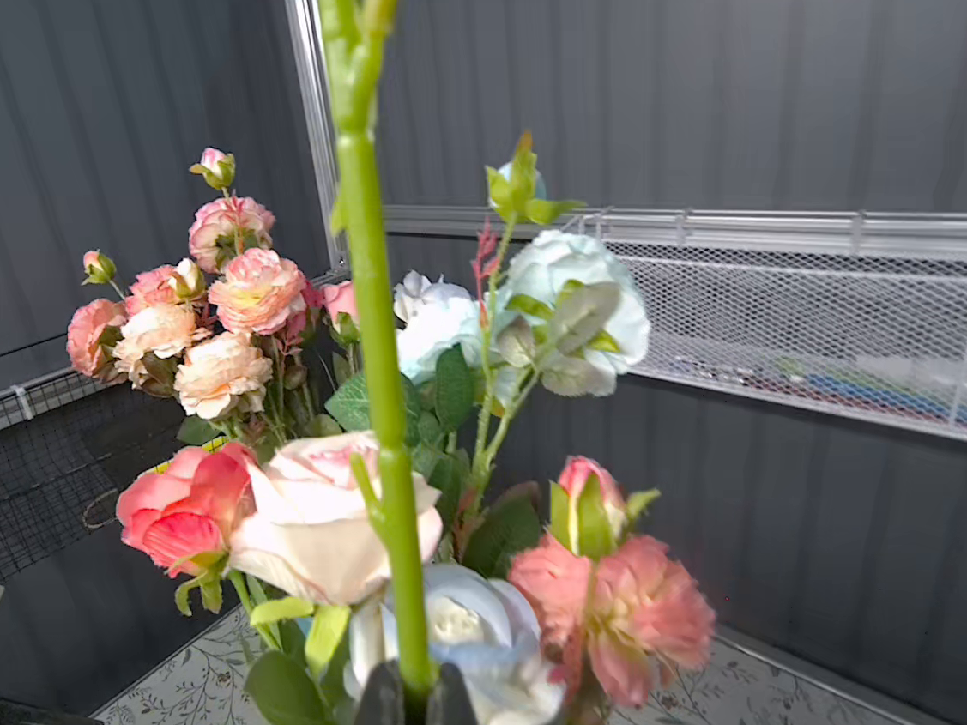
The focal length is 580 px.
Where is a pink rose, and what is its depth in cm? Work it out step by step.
Location: (256, 297)
Edge pixels: (218, 319), (298, 267)
Size in the image = √((298 − 218)² + (319 − 267)²) = 95 px
True size ≈ 7.6 cm
Distance = focal length × true size / size in the image = 580 × 7.6 / 95 = 46.4 cm
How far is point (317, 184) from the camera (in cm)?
89.6
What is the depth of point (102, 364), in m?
0.564
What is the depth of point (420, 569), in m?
0.085
